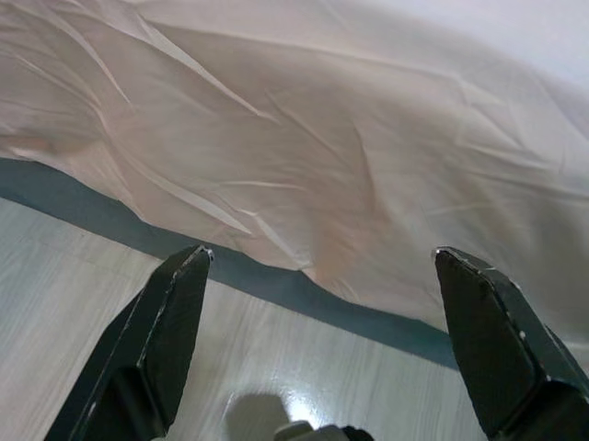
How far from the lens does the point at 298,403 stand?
48.8 cm

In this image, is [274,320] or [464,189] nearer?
[464,189]

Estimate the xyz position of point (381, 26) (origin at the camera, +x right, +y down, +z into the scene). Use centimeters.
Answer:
(3.9, -8.8, 16.9)

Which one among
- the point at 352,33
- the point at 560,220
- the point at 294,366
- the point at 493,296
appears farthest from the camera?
the point at 294,366

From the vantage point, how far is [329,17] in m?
0.174

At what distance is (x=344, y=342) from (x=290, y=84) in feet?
1.369

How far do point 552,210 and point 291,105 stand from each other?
15.8cm

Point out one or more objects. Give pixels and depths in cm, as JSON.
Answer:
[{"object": "wooden floor", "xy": [74, 275], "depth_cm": 52.4}]

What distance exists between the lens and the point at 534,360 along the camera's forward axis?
0.219 feet

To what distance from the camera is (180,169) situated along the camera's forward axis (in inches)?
11.57

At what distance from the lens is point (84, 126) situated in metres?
0.302

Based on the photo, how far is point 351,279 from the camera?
339 millimetres

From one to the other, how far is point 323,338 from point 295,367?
5.5 cm

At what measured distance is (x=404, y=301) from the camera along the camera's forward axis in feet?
1.099

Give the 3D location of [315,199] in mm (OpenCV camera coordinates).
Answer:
(13, -14, 269)

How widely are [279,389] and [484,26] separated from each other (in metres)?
0.468

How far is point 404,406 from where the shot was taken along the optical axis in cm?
49.8

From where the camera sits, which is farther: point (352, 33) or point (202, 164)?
point (202, 164)
